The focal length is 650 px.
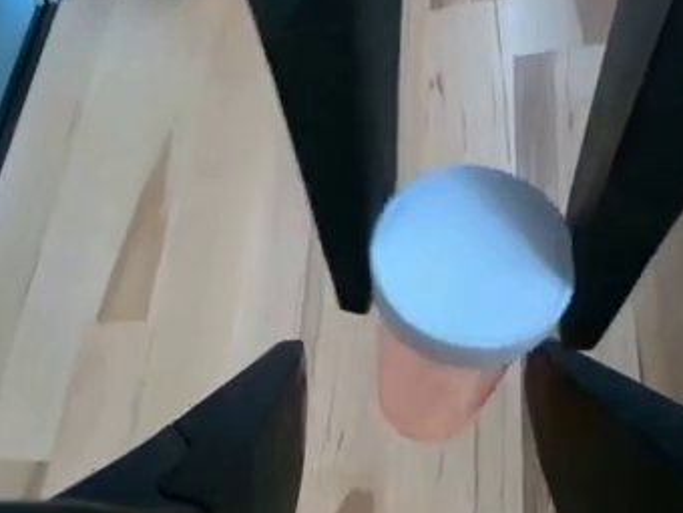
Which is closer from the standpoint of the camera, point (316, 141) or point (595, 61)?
point (316, 141)

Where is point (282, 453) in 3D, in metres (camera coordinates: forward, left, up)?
(0.086, 0.008, -0.026)

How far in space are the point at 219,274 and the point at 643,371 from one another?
0.196 meters

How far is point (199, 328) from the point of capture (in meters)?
0.316

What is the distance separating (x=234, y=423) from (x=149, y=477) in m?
0.014

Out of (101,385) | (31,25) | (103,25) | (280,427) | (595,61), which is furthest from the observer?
(31,25)

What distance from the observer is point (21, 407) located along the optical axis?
33.3 centimetres

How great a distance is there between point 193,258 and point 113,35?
7.54 inches

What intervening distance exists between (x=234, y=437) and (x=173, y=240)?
0.284 metres

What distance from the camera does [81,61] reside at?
432 millimetres

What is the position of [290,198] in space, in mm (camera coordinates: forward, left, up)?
(330, 25, 29)

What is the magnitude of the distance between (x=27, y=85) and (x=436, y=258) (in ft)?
1.443

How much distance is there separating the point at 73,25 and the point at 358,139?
445 millimetres

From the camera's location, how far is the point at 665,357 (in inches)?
9.49

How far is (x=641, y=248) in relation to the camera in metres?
0.078

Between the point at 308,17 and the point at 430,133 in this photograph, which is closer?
the point at 308,17

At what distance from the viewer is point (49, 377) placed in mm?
335

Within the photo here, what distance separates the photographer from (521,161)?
0.295m

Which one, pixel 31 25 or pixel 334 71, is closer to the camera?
pixel 334 71

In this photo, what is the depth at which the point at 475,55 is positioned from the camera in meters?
0.328

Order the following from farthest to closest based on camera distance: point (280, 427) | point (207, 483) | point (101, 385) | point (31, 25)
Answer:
point (31, 25) > point (101, 385) > point (280, 427) > point (207, 483)

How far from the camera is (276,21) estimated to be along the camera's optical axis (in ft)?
0.219

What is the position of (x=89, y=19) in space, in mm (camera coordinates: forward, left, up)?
(448, 171, 162)
